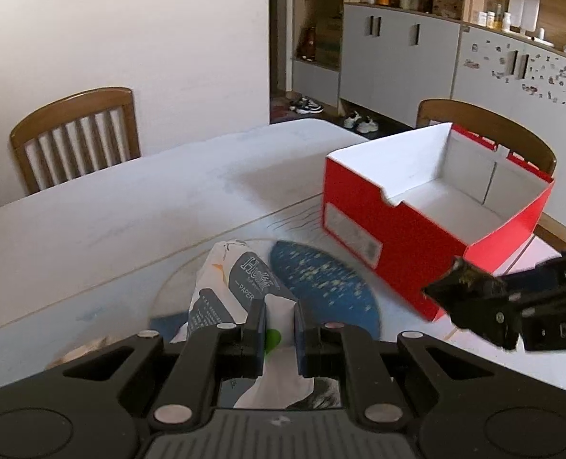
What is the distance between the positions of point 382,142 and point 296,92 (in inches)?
116.18

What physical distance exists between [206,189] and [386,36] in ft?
7.161

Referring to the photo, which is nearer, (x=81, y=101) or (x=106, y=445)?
(x=106, y=445)

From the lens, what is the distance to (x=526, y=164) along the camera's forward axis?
433 millimetres

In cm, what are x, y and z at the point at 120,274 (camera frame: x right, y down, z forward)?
(-20.2, 5.6, 41.3)

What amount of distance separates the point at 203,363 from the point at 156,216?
465 millimetres

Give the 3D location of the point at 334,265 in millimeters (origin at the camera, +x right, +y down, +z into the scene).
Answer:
(63, 44, 435)

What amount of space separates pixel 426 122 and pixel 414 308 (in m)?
0.782

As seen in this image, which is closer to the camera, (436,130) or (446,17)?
(436,130)

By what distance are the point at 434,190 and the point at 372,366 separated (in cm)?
55.9

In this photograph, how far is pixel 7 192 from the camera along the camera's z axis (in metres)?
1.011

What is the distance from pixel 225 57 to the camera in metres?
1.285

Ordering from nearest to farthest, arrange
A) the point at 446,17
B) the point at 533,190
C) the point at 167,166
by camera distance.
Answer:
1. the point at 533,190
2. the point at 167,166
3. the point at 446,17

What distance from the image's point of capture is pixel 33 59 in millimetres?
856

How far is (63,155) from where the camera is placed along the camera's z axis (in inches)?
42.69

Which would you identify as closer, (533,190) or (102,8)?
(533,190)

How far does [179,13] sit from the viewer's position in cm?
107.9

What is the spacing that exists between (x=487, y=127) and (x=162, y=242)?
2.949 ft

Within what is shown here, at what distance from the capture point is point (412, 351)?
8.3 centimetres

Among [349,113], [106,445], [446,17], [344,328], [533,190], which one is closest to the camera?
[106,445]

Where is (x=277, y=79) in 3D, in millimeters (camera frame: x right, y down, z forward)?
(-51, -1433, 3208)

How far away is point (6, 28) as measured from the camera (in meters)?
0.740

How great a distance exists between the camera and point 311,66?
2.894 meters
